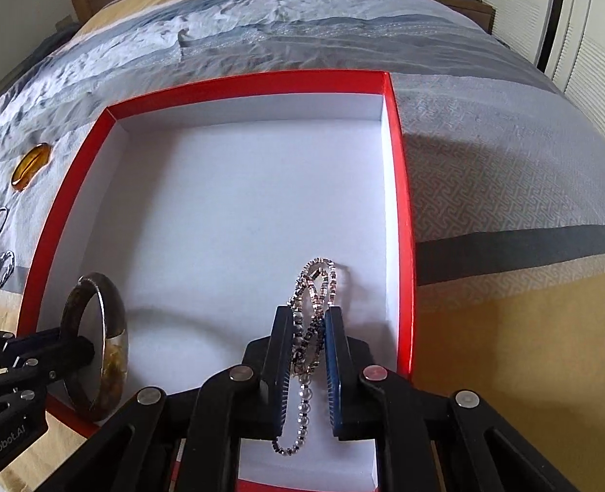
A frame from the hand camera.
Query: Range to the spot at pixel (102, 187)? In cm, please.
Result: 18.8
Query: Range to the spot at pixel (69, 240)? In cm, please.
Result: 15.7
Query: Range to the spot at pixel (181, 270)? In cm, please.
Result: 15.0
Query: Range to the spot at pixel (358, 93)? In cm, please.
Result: 17.2
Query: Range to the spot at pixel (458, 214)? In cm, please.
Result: 14.5
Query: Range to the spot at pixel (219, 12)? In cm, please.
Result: 50.8
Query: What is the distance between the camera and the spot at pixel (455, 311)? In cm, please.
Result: 11.8
